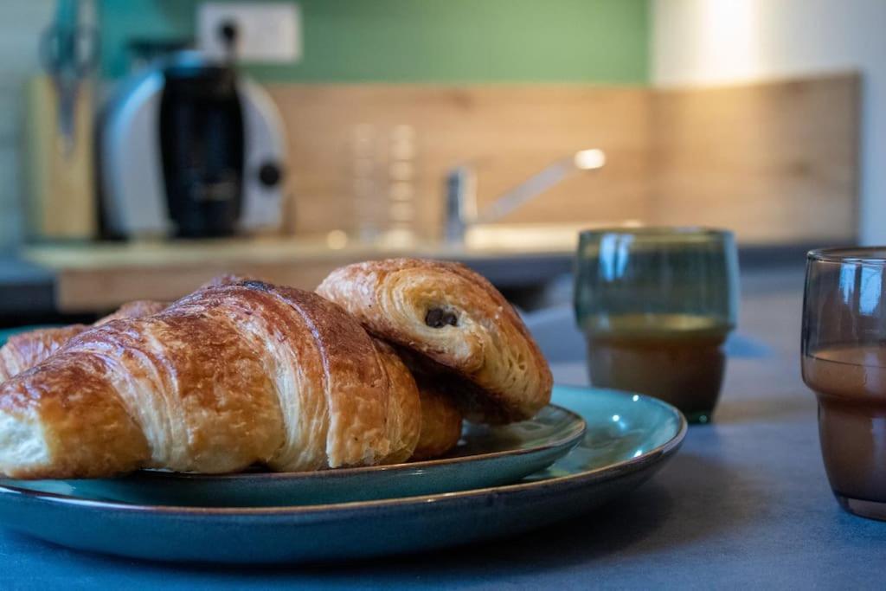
the glass of coffee at [658, 311] measured width (metres): 0.072
the teal ceramic plate at [357, 485] tip-to-tip length (metres): 0.188
the glass of coffee at [658, 311] depth estimate (metres): 0.799
the teal ceramic plate at [357, 485] z-depth (metres): 0.579
